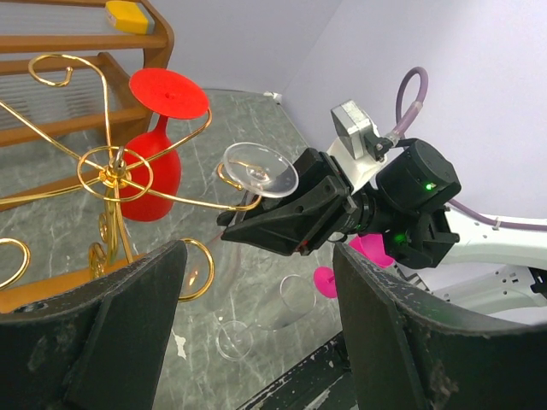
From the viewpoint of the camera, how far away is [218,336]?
1.839 ft

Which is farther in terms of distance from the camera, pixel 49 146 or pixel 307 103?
pixel 307 103

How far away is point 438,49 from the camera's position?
2.505ft

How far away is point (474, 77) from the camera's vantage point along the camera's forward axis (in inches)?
28.45

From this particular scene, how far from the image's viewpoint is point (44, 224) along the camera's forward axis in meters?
0.529

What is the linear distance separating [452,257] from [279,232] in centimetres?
23.3

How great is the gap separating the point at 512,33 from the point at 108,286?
85.9cm

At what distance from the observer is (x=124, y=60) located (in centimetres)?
75.1

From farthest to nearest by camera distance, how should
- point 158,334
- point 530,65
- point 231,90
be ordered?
point 231,90 → point 530,65 → point 158,334

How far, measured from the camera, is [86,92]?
0.563 m

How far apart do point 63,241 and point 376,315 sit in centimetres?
56.6

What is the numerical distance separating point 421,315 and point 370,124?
0.241 meters

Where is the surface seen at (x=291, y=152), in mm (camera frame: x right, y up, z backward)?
(56, 159, -971)

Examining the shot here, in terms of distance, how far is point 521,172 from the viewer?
69.4 centimetres

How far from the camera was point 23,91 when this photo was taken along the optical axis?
496 millimetres

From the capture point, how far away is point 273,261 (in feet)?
2.322

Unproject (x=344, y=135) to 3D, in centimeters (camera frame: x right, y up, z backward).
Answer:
(6.7, 6.7, -30.9)

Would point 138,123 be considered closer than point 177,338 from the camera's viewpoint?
No

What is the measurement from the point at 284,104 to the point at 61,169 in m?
0.746

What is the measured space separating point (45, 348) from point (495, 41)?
0.882 m

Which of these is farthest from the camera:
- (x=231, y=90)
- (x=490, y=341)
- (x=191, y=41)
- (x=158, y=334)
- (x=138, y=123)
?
(x=231, y=90)

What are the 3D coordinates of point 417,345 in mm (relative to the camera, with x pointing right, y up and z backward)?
(31, -30, -72)

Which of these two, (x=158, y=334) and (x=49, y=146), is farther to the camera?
(x=49, y=146)
